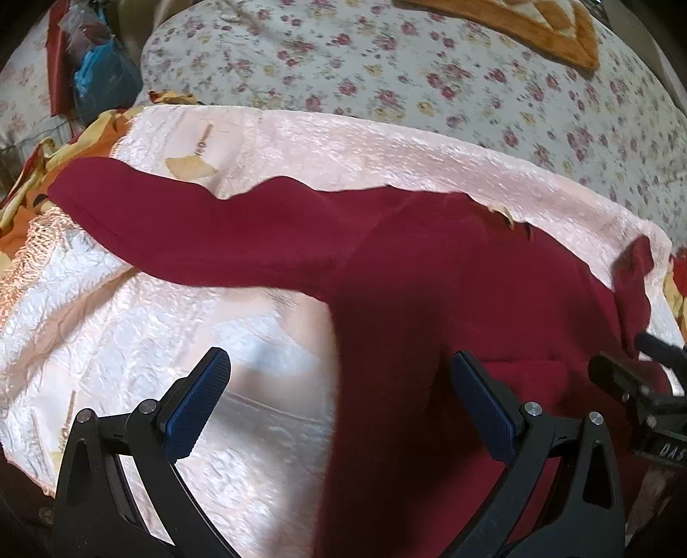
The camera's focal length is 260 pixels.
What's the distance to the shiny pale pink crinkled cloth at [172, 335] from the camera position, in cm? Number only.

18.1

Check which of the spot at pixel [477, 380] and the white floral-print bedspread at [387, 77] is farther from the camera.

white floral-print bedspread at [387, 77]

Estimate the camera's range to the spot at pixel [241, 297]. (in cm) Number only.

20.2

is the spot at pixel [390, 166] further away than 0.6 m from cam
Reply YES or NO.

NO

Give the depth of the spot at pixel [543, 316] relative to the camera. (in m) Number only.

0.183

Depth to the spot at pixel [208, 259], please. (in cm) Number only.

21.0

